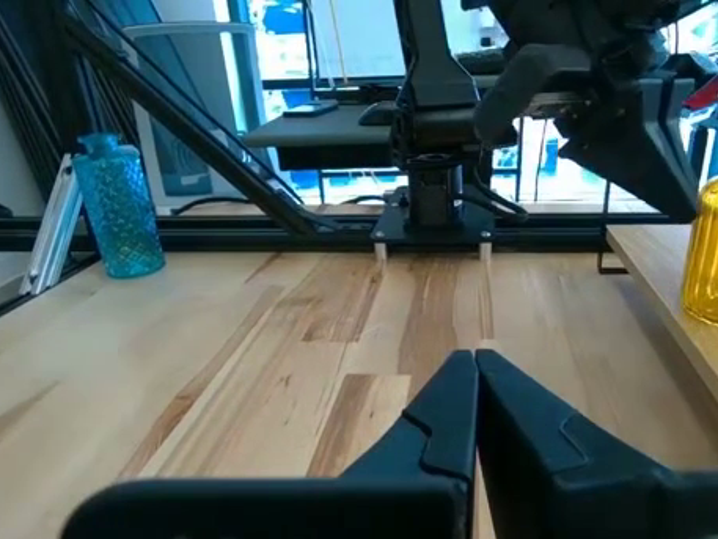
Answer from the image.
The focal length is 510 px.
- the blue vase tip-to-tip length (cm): 14
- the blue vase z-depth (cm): 47
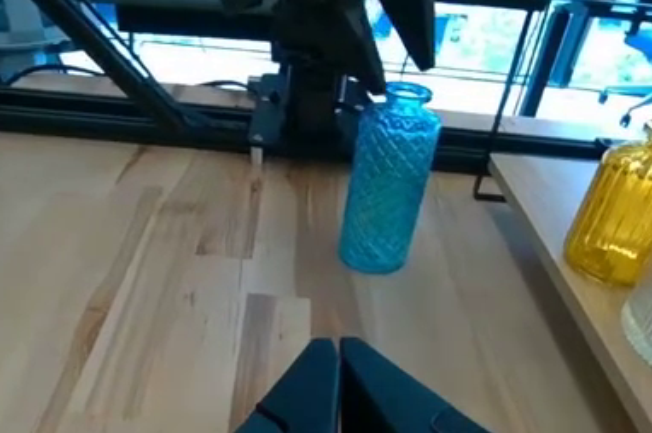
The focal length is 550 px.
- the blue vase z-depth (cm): 35
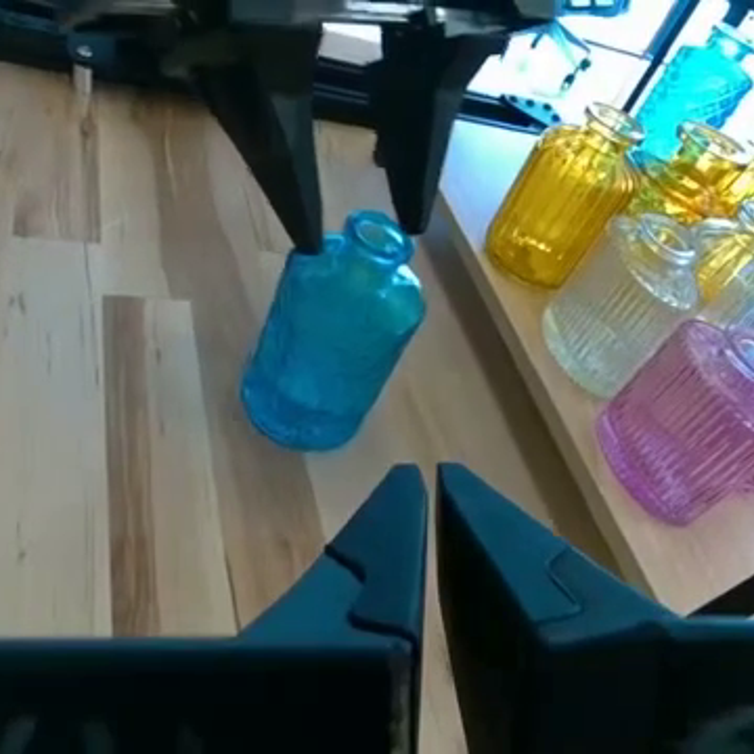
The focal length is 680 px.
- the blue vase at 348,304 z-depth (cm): 27
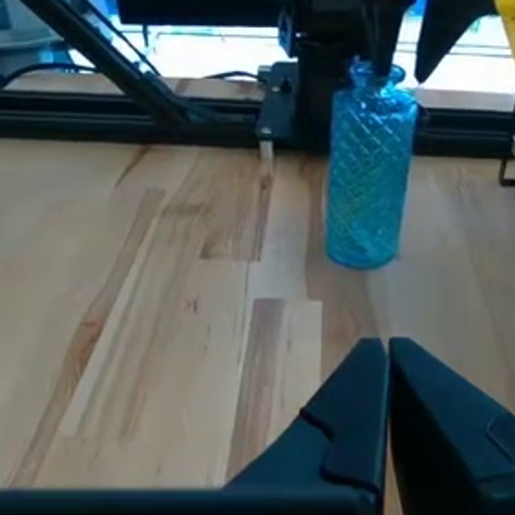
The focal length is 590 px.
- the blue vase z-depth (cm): 35
